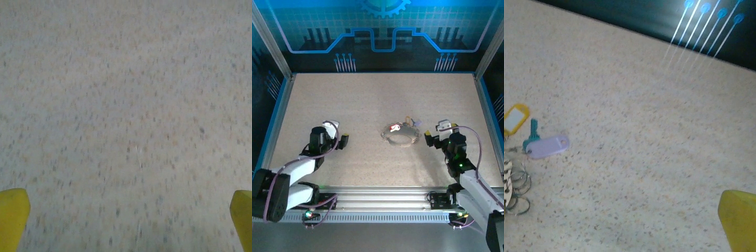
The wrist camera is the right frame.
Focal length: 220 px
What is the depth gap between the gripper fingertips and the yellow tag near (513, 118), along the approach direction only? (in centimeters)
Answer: 16.4 cm
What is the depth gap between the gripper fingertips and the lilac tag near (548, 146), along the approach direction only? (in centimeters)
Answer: 13.9 cm
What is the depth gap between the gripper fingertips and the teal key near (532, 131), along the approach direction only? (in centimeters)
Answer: 15.7 cm
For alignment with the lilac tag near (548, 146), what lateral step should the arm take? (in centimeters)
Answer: left by 6.9 cm
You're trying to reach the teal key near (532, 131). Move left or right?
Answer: left
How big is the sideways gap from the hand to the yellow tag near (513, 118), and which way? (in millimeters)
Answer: left by 114 mm
